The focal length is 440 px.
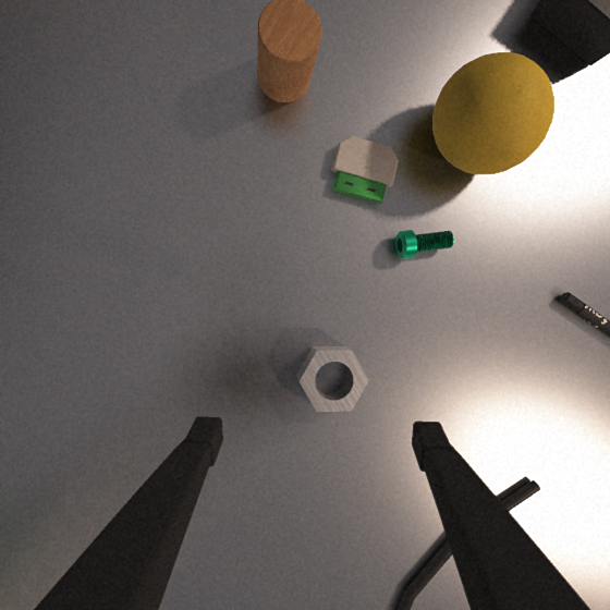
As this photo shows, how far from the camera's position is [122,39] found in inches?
8.92

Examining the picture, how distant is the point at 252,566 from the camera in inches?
9.51

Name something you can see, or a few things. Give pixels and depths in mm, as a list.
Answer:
- plug [364, 169]: 236 mm
- cylinder [287, 48]: 194 mm
- nut [342, 394]: 233 mm
- ball [493, 113]: 196 mm
- bolt [422, 242]: 235 mm

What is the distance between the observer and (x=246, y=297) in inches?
9.35

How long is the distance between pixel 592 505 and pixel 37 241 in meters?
0.351

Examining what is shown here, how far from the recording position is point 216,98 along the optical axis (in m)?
0.233

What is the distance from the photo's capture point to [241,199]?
0.236 meters

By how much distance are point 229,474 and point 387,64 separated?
0.243 metres

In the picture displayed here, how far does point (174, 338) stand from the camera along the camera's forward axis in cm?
23.4

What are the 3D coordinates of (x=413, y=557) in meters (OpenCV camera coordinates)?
(0.063, 0.146, 0.252)

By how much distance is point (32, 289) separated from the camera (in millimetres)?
225

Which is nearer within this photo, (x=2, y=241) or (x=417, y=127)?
(x=2, y=241)

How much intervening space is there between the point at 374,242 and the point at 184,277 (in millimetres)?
106

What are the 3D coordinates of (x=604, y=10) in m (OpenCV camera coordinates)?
(0.156, -0.153, 0.227)

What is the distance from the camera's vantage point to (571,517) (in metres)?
0.263

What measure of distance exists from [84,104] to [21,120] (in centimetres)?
3.2
